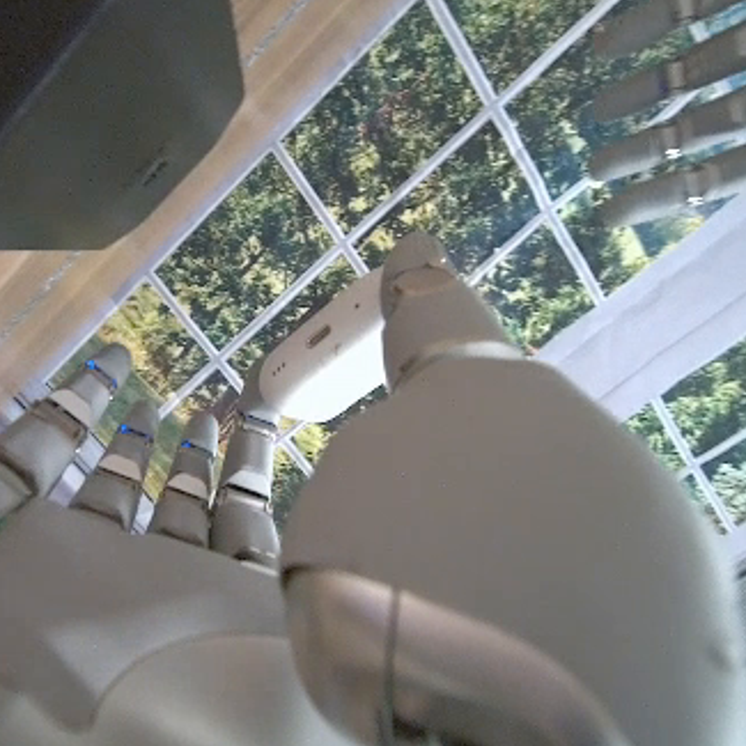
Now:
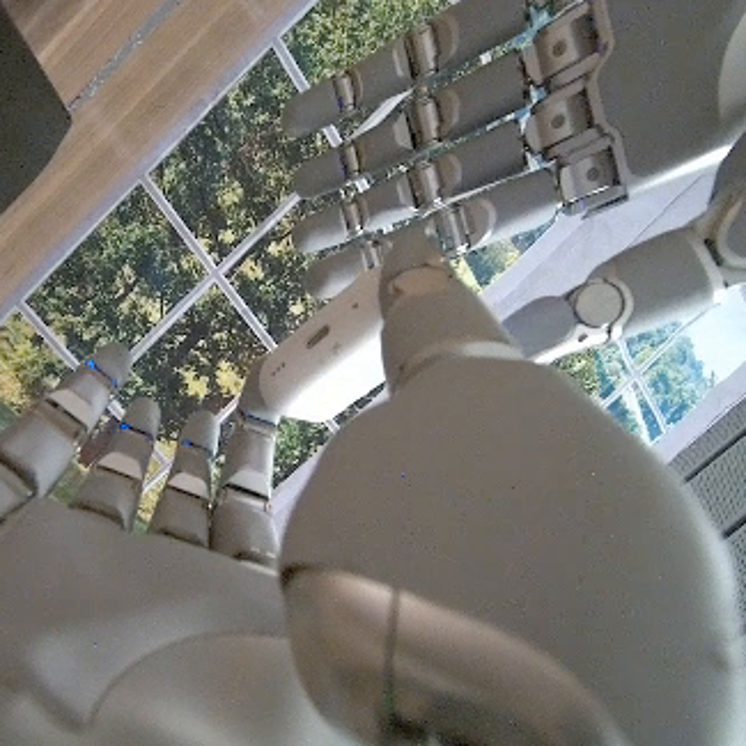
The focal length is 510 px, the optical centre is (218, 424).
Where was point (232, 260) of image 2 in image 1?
[362, 229]
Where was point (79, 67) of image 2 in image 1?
[244, 37]
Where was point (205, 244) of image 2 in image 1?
[334, 213]
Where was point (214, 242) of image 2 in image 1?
[344, 210]
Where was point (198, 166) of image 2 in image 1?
[332, 130]
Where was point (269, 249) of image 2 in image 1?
[403, 217]
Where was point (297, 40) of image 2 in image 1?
out of view
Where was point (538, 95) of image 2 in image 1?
moved
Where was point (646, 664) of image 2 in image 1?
on the gripper
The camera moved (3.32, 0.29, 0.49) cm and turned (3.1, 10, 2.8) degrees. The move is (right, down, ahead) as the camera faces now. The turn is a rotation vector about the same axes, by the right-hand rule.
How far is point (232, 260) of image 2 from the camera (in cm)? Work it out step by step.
Match in image 1: (362, 229)
Lens distortion: small, but non-square pixels can throw off triangulation
Depth ≈ 61.2 cm
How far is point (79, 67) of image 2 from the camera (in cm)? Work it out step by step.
Match in image 1: (244, 37)
Lens distortion: small, but non-square pixels can throw off triangulation
Depth ≈ 28.7 cm
